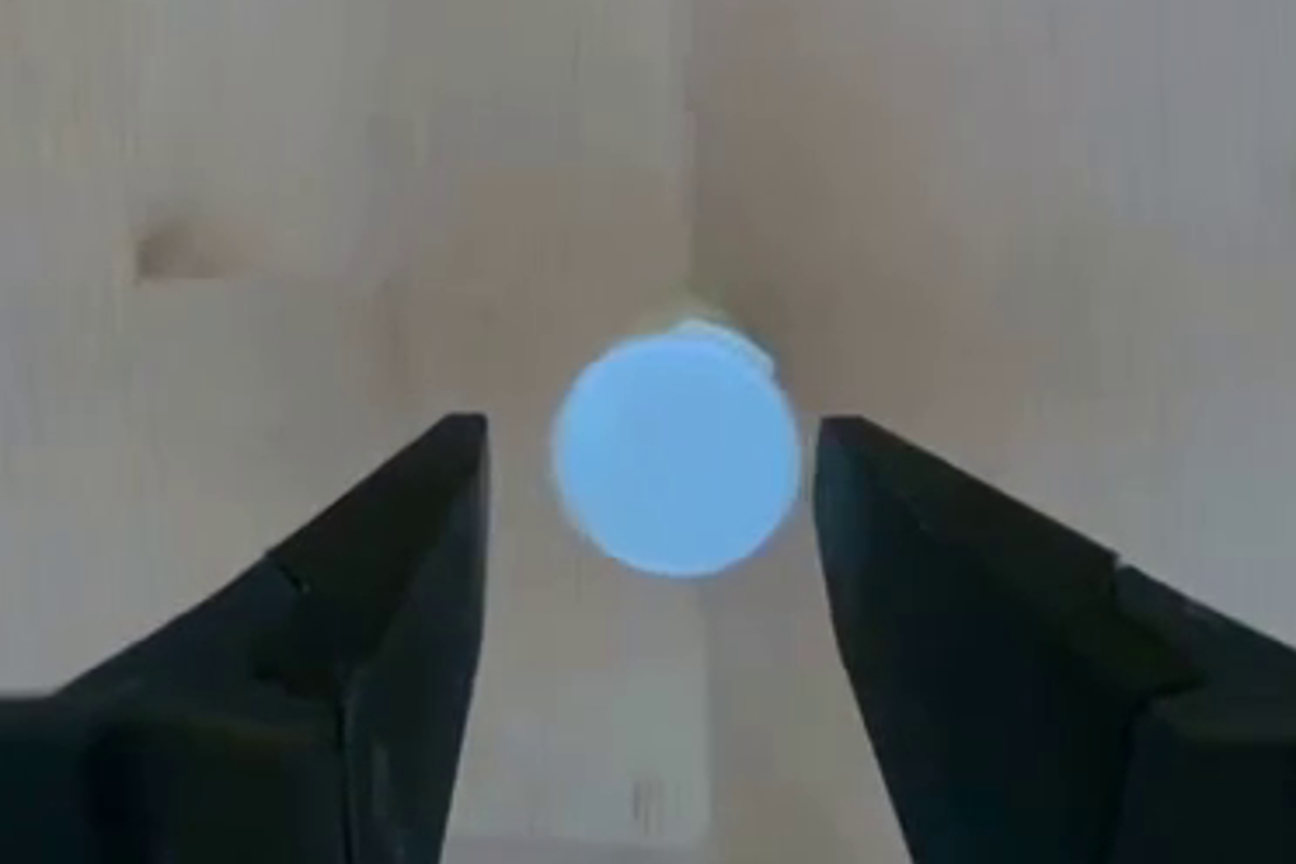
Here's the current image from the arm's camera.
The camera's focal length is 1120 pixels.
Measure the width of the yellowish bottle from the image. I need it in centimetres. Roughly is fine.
3 centimeters
